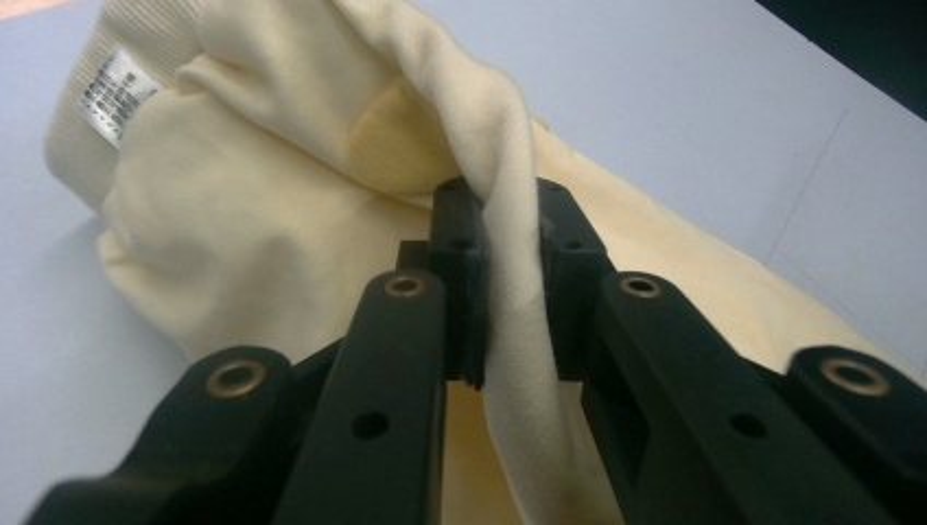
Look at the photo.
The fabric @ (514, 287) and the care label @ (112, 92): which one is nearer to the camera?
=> fabric
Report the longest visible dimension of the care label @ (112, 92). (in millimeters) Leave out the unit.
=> 23
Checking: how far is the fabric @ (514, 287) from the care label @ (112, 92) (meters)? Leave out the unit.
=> 0.127
